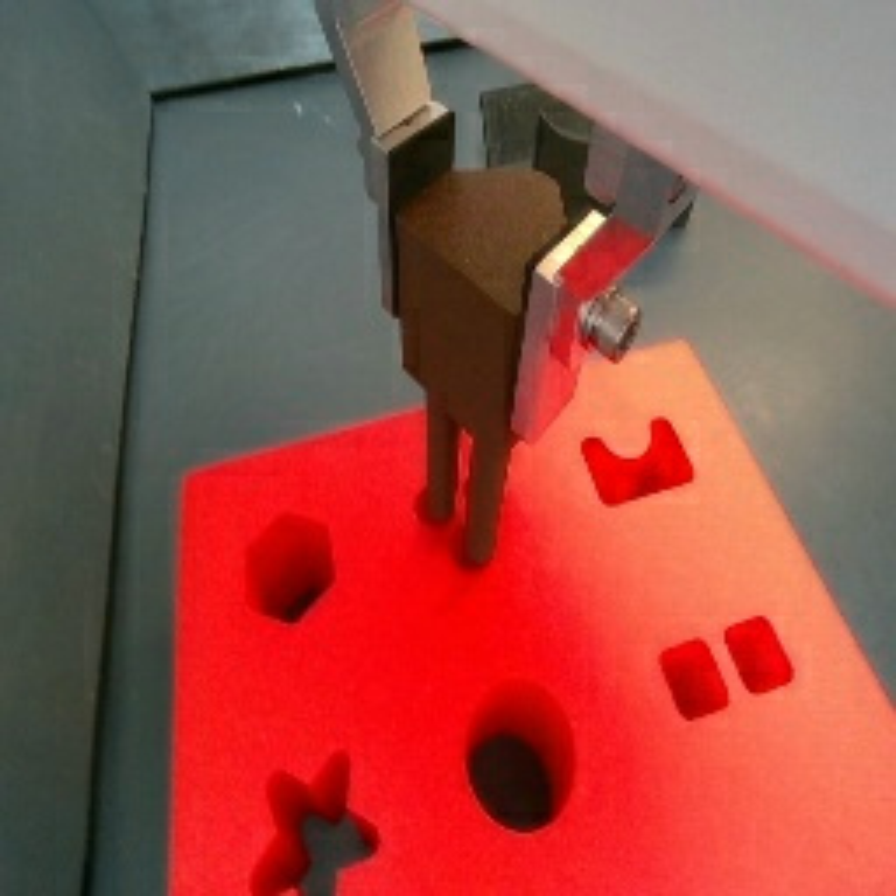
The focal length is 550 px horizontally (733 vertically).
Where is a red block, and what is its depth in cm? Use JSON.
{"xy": [320, 621], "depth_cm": 19.5}
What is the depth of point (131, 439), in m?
0.30
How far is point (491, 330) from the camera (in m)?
0.12
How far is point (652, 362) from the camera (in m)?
0.25
